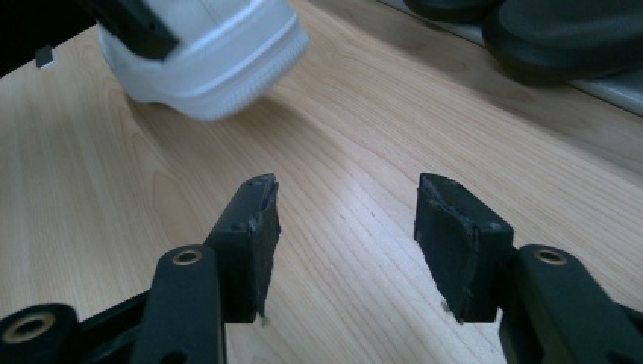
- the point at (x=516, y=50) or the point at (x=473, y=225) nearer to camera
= point at (x=473, y=225)
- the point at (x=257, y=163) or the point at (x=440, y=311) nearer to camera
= point at (x=440, y=311)
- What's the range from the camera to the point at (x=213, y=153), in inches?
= 9.8
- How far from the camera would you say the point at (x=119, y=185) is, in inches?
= 10.0
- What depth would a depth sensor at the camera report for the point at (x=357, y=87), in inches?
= 9.9
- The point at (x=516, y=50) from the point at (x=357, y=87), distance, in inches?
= 4.2
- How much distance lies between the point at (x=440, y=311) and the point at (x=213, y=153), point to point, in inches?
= 7.3
